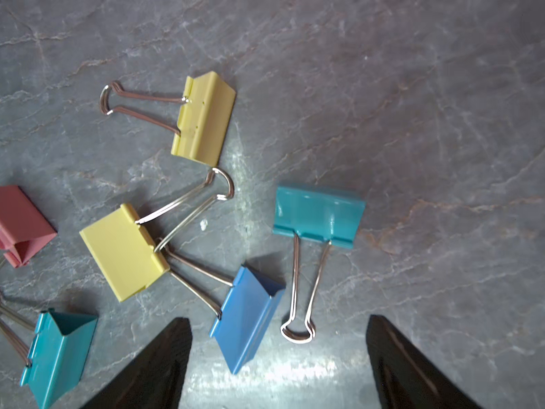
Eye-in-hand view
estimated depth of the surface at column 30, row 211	17.7 centimetres.
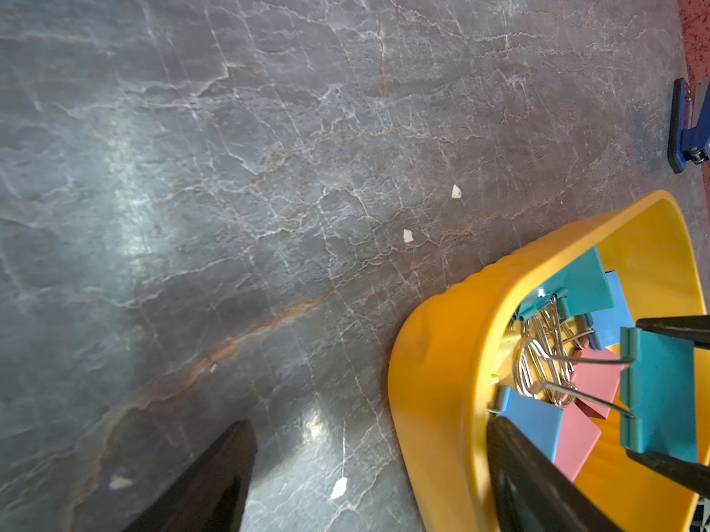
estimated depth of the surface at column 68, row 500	9.3 centimetres.
